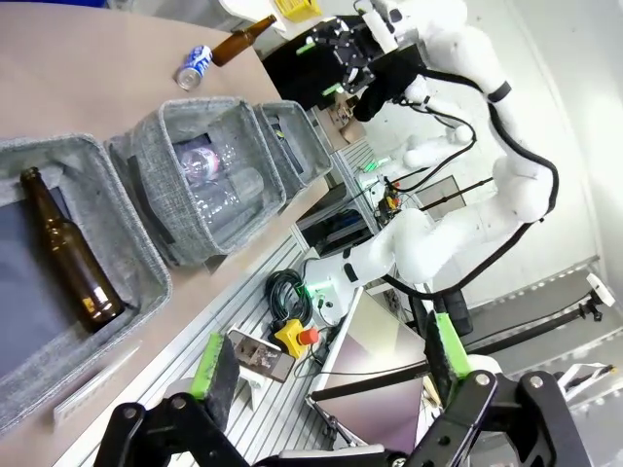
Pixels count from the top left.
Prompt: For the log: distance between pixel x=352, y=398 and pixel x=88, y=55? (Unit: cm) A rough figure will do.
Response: 95

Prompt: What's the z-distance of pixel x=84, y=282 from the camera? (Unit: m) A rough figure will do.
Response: 0.30

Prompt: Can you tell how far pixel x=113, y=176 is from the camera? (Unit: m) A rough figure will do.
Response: 0.36

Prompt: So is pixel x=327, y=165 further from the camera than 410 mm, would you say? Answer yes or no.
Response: Yes.

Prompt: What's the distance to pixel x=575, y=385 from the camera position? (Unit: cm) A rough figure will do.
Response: 104

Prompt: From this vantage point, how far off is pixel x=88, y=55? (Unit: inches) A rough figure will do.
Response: 17

